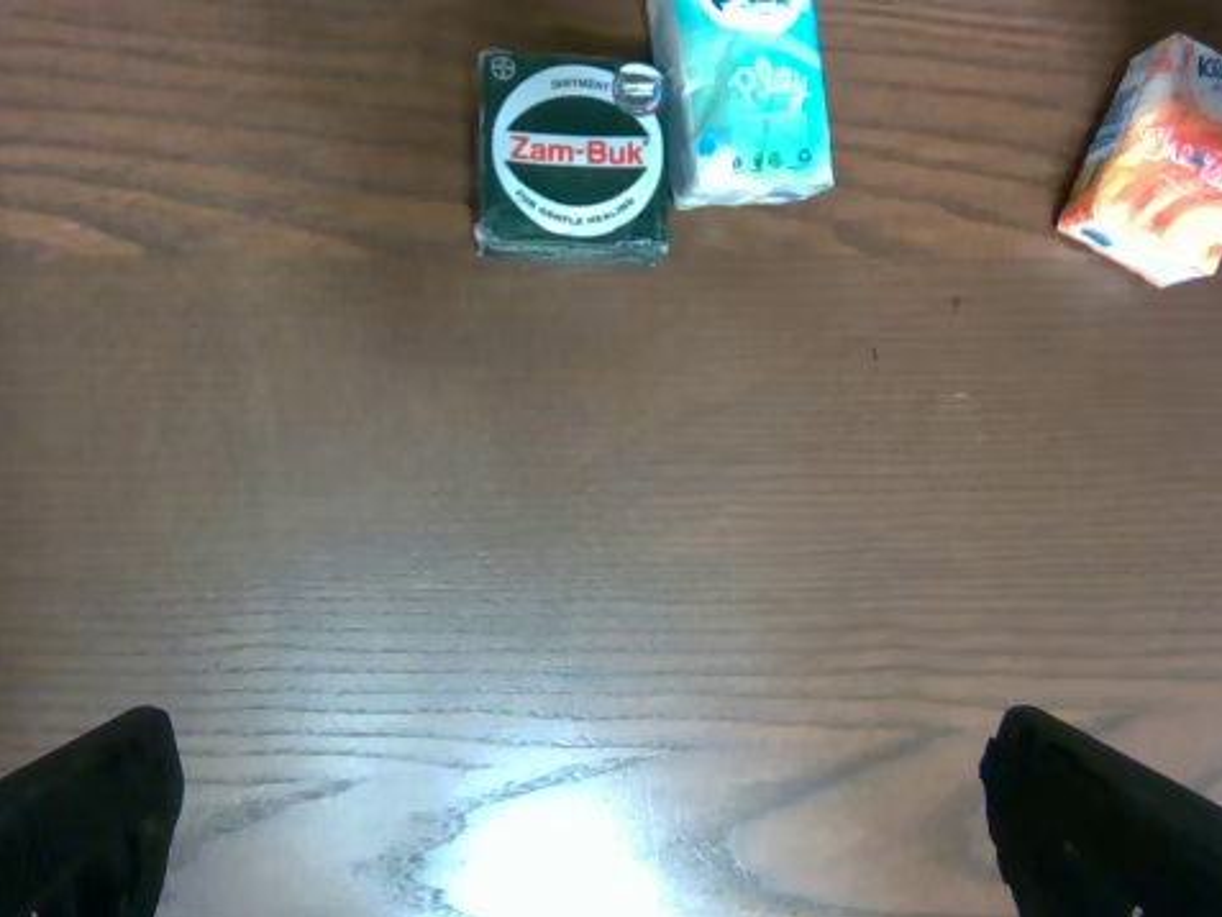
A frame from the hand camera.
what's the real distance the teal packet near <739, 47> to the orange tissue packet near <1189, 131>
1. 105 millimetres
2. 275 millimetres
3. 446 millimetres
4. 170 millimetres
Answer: 4
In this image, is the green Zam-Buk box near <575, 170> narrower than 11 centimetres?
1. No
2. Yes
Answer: 2
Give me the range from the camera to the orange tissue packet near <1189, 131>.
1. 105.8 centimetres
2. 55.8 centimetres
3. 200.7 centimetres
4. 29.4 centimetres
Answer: 4
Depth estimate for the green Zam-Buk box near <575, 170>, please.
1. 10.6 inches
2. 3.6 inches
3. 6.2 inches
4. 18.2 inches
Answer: 1
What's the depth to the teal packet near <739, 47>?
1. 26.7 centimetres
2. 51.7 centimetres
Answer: 1
